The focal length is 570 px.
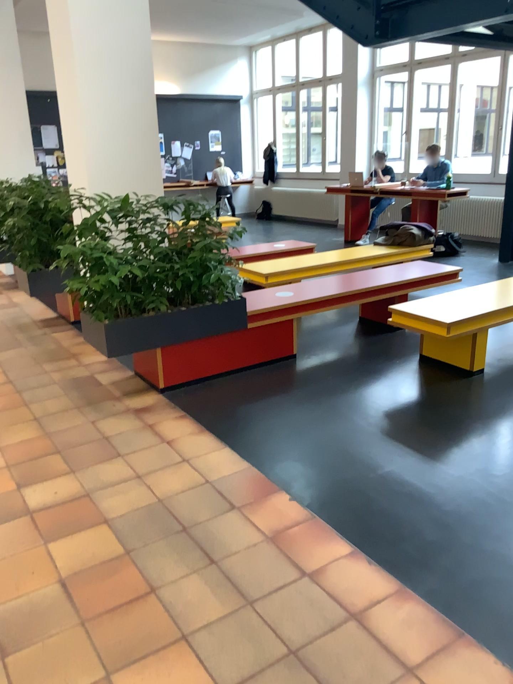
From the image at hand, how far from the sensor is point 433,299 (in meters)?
4.06

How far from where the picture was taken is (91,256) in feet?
11.3

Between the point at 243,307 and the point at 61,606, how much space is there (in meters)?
2.44

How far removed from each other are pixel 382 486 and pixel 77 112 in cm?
318

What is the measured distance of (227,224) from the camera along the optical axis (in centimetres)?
377

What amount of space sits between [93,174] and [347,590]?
3.31 metres

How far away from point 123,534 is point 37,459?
0.85m

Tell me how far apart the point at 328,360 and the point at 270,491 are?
5.68 feet

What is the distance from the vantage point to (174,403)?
11.5ft

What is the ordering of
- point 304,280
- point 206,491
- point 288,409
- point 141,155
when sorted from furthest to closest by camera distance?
point 304,280 > point 141,155 > point 288,409 > point 206,491

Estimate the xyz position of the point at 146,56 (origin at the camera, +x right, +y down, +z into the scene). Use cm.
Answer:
(-78, -201, 409)

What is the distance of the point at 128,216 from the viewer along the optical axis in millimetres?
3533

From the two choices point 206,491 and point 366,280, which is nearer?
point 206,491

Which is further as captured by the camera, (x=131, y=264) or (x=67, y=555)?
(x=131, y=264)

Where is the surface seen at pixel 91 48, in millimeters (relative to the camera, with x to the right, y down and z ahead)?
(-1127, -1962, 3891)

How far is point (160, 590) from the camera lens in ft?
6.56

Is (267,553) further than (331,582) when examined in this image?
Yes

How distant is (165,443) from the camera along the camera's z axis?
9.93 ft

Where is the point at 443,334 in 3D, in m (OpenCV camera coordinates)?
(1.22, 0.00, 3.69)

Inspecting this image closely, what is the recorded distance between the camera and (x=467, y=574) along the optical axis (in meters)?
2.05

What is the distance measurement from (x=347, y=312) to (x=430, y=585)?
109 inches

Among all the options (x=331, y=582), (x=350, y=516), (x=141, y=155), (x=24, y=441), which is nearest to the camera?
(x=331, y=582)

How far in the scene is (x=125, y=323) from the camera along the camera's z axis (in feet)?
11.5
